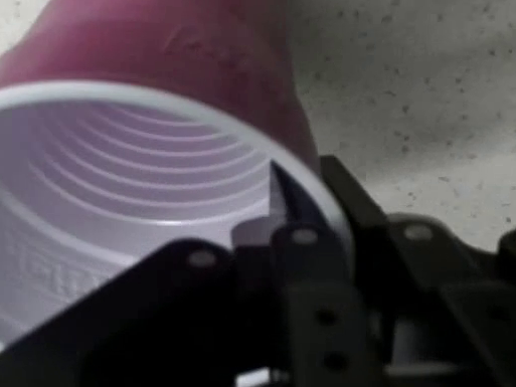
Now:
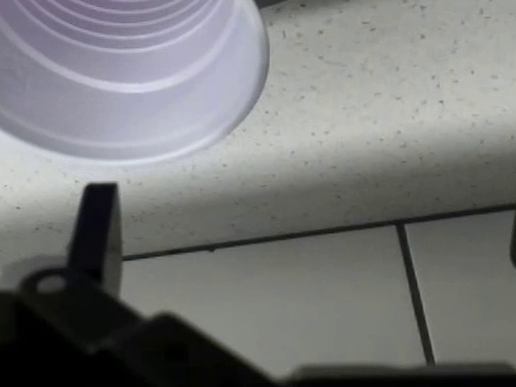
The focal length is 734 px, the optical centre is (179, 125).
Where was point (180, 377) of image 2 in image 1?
on the gripper
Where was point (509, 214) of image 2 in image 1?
out of view
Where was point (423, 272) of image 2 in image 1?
out of view
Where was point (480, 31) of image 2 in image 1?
out of view
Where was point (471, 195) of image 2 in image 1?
out of view
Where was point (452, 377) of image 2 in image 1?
on the gripper
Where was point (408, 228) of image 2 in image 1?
out of view
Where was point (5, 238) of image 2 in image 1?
hidden
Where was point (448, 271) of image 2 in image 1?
out of view
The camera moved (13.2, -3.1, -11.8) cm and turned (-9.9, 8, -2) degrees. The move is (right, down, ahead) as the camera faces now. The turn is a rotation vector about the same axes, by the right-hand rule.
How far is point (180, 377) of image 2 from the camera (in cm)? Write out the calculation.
In image 1: it moves with the camera, so can't triangulate
Depth by eye ≈ 8.6 cm
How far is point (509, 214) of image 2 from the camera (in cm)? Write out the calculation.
In image 1: out of view, so can't triangulate
Depth by eye ≈ 44.5 cm
